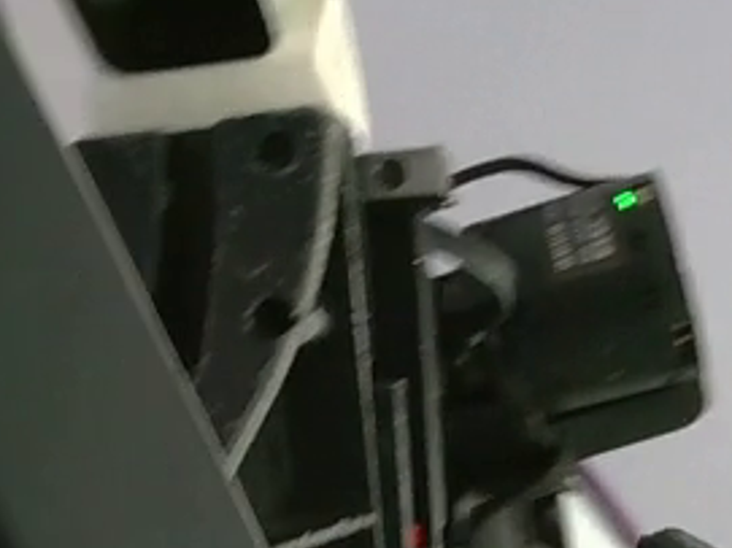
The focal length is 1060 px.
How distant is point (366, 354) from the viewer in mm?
195

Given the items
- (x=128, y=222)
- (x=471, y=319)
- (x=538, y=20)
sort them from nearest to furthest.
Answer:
(x=128, y=222)
(x=471, y=319)
(x=538, y=20)

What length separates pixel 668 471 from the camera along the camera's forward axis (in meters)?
0.758

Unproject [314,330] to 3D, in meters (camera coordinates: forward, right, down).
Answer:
(0.189, -0.009, 0.010)

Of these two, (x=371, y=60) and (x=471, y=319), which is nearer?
(x=471, y=319)

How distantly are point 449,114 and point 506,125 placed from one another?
3.7 centimetres

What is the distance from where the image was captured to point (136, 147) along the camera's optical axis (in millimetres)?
197

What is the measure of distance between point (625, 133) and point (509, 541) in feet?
1.406

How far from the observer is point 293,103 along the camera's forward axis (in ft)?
0.719

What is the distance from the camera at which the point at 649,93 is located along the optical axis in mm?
679

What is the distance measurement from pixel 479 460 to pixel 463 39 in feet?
1.410

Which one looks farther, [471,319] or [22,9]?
[22,9]

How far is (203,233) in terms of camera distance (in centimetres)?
20.1

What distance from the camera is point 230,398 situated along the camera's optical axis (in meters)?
0.167

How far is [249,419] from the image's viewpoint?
162 mm

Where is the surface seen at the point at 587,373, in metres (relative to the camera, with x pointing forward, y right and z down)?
(0.271, 0.057, 0.026)

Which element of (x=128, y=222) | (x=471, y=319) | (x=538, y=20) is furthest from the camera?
(x=538, y=20)

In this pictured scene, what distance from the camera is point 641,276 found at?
10.32 inches

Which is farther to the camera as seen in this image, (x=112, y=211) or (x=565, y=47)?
(x=565, y=47)

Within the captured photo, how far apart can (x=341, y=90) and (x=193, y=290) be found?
0.059 metres

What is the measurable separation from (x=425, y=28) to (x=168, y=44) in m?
0.481

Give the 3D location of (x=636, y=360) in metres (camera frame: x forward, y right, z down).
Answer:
(0.268, 0.068, 0.022)

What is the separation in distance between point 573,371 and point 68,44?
0.529 metres
